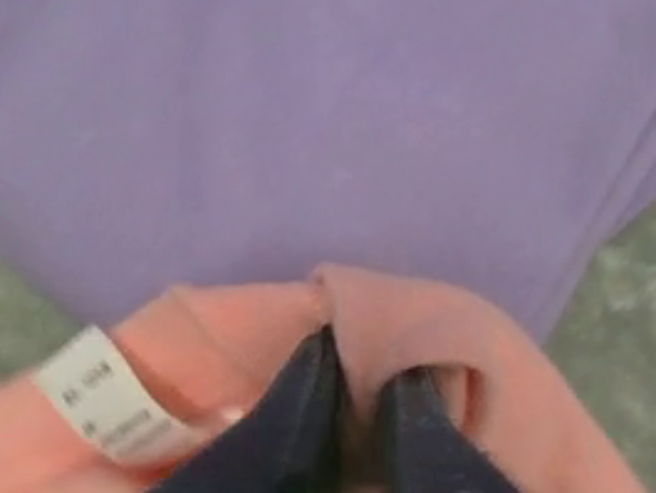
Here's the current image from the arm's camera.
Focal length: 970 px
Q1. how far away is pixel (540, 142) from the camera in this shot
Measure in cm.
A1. 22.4 cm, roughly.

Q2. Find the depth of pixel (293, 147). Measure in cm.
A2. It's roughly 21.9 cm from the lens.

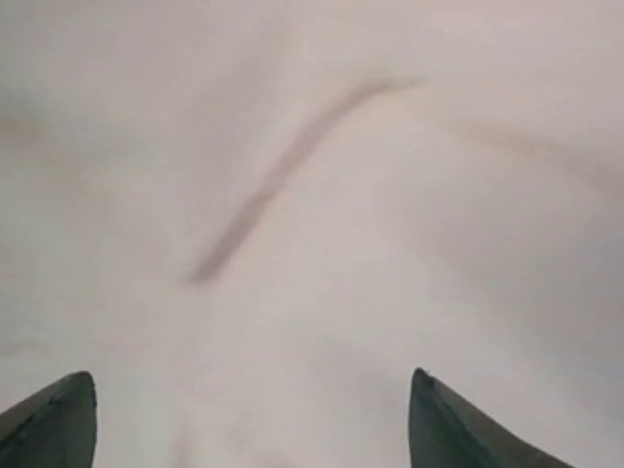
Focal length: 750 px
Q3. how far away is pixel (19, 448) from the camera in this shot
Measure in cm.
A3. 10.2 cm, roughly.

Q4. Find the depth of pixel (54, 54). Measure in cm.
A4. It's roughly 27.6 cm from the lens.

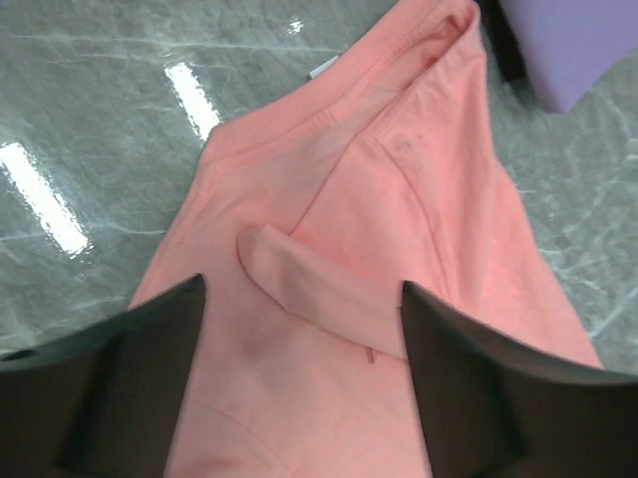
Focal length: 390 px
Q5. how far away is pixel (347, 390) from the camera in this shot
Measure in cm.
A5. 29.3 cm, roughly.

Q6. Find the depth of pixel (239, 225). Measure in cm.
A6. It's roughly 24.3 cm from the lens.

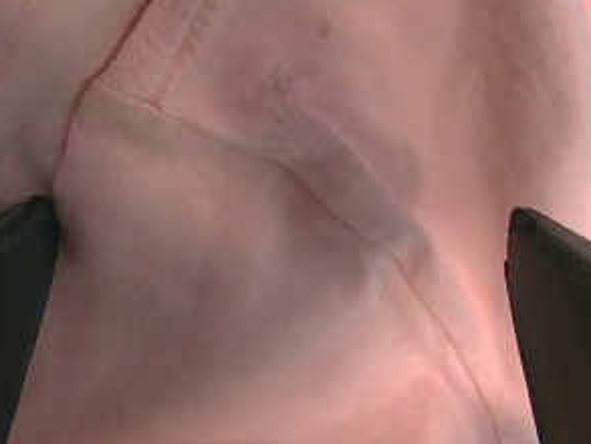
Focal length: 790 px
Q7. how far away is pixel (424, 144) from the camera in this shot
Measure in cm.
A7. 17.6 cm, roughly.

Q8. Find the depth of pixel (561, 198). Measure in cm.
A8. It's roughly 18.3 cm from the lens.

